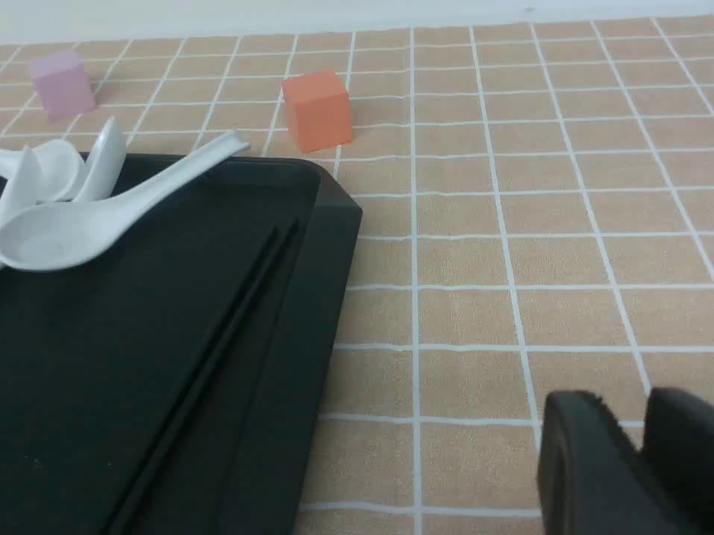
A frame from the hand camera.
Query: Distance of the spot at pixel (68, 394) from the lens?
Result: about 30.4 cm
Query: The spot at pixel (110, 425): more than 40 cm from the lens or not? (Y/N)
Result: N
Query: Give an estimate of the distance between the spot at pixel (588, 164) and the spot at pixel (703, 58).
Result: about 17.8 cm
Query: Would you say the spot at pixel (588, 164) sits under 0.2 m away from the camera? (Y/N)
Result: N
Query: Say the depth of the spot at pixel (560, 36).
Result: about 55.7 cm
